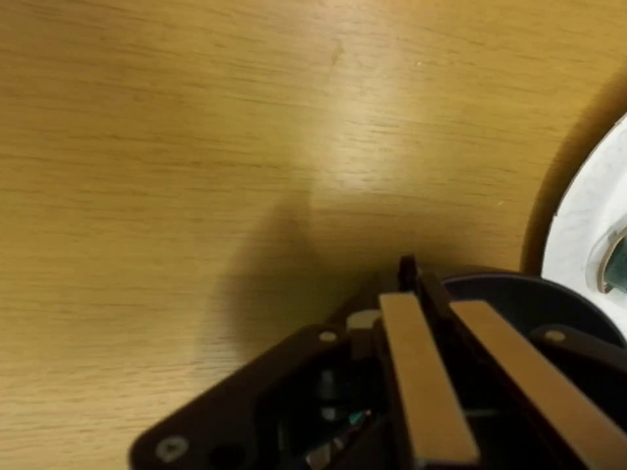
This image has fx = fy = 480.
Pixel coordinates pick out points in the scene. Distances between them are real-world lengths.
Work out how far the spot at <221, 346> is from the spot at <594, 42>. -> 23.2 centimetres.
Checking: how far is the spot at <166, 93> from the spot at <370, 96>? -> 8.5 centimetres.
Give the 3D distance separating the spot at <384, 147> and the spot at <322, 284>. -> 7.3 centimetres.
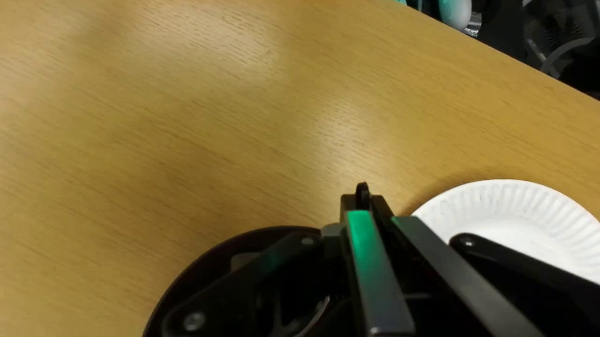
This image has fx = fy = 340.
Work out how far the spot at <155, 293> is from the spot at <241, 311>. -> 20.4 centimetres.
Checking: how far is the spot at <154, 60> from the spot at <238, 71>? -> 6.9 centimetres.
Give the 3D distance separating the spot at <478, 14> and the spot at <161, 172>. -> 48.1 centimetres.
